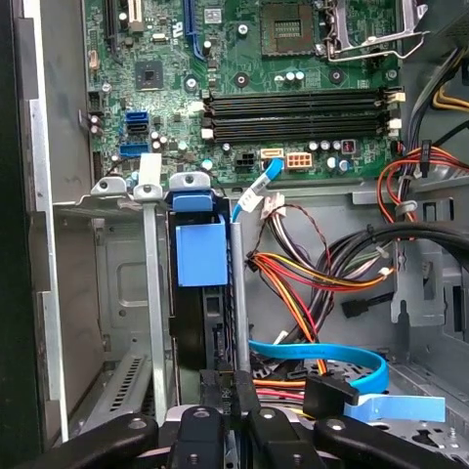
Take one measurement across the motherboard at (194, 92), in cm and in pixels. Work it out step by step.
Actual span ≈ 22.8 cm
Opposite edges: (89, 92), (390, 92)
Span in pixels = 390 − 89 = 301 px
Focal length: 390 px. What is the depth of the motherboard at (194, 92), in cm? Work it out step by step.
Distance from the camera = focal length × actual span ÷ span in pixels = 390 × 22.8 ÷ 301 = 29.5 cm
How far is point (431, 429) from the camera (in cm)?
21.2
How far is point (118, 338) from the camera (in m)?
0.32
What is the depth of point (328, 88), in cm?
30.2
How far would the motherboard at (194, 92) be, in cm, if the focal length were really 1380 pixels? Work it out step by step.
Distance from the camera = focal length × actual span ÷ span in pixels = 1380 × 22.8 ÷ 301 = 104.5 cm
